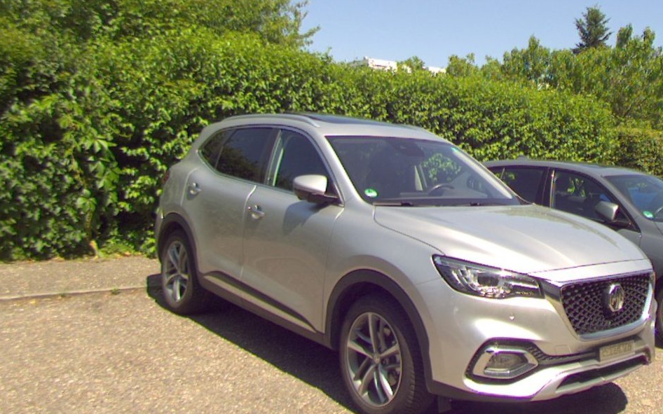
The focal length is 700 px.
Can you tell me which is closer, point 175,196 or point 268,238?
point 268,238

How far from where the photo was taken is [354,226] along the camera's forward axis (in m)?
4.06

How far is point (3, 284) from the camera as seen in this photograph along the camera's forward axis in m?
6.62

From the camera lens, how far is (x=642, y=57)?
1679 cm

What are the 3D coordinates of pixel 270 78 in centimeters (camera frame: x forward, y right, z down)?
(875, -72, -154)

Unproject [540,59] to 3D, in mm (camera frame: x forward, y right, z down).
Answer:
(18736, 5854, -3981)

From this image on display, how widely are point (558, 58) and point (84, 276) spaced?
14.5 meters

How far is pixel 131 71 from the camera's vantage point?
7989 millimetres

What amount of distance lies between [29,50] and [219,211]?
3.53m

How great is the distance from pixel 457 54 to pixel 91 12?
38469mm

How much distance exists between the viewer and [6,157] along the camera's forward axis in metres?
7.50

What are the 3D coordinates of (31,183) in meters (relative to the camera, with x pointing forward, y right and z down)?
(7.52, -2.98, -0.24)

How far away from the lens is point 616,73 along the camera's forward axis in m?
17.1

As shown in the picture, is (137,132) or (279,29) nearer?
(137,132)

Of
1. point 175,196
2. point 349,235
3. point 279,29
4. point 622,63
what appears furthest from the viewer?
point 622,63

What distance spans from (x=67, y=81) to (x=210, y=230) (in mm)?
3268

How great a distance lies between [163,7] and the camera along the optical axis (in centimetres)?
932

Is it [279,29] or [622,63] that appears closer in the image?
[279,29]

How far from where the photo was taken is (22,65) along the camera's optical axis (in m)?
7.65

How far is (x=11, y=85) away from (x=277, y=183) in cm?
393

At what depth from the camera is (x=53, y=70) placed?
7.60 meters

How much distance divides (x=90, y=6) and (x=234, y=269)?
5.64 m

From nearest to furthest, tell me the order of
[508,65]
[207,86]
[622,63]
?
[207,86], [622,63], [508,65]
